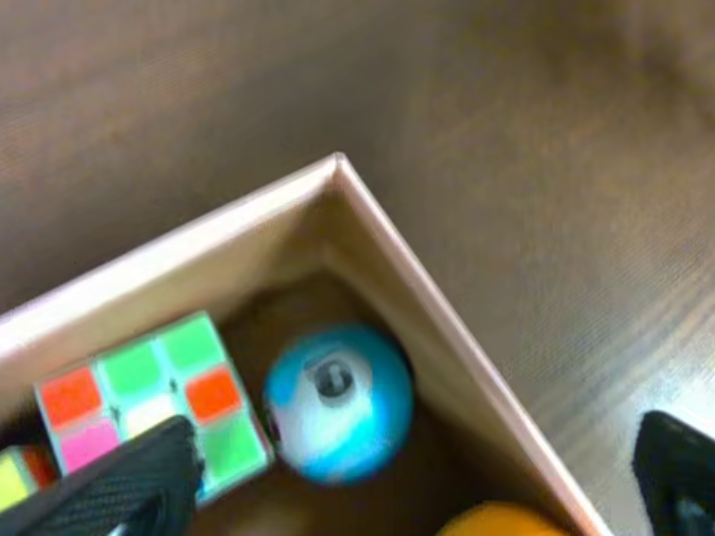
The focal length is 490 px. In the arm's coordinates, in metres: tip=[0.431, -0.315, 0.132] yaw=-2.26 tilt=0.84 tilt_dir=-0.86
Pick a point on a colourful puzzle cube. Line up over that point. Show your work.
Colourful puzzle cube: at (167, 377)
Spot straight below the gripper: (376, 446)
Offset right in the image ≈ -0.071 m
Offset up in the image ≈ 0.020 m
Image right, in the arm's axes = (cos(yaw), sin(yaw)) = (cos(-2.26), sin(-2.26)) = (-0.636, -0.772)
Image up, in the arm's axes = (-sin(yaw), cos(yaw)) = (0.772, -0.636)
Move = offset right × image right + offset up × image up = -0.071 × (-0.636, -0.772) + 0.020 × (0.772, -0.636) = (0.061, 0.042) m
Target = tip + move = (0.431, -0.315) + (0.061, 0.042) = (0.492, -0.273) m
Length of the move = √(0.061² + 0.042²) = 0.074 m
Lined up already (within 0.02 m)? 0.074 ≥ 0.02, so no
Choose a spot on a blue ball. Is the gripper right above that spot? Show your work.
Blue ball: at (338, 392)
Spot straight below the gripper: (376, 446)
Offset right in the image ≈ -0.014 m
Offset up in the image ≈ 0.017 m
Image right, in the arm's axes = (cos(yaw), sin(yaw)) = (cos(-2.26), sin(-2.26)) = (-0.636, -0.772)
Image up, in the arm's axes = (-sin(yaw), cos(yaw)) = (0.772, -0.636)
Move = offset right × image right + offset up × image up = -0.014 × (-0.636, -0.772) + 0.017 × (0.772, -0.636) = (0.022, 0.000) m
Target = tip + move = (0.431, -0.315) + (0.022, 0.000) = (0.453, -0.315) m
Length of the move = √(0.022² + 0.000²) = 0.022 m
Lined up (within 0.02 m)? 0.022 ≥ 0.02, so no
